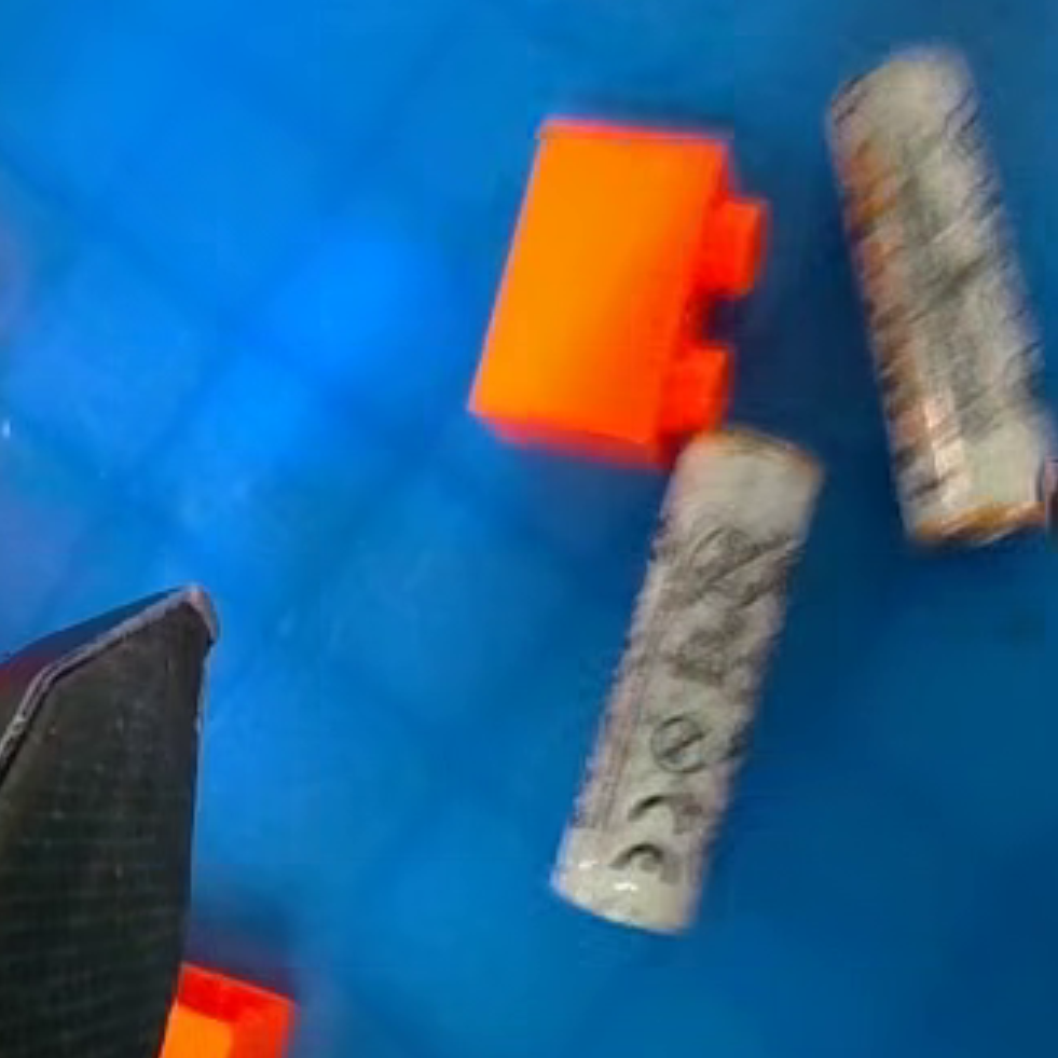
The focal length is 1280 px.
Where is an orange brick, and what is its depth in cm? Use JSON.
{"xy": [606, 328], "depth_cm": 13.0}
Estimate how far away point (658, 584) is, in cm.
12.6
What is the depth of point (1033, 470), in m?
0.120
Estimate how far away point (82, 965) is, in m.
0.076
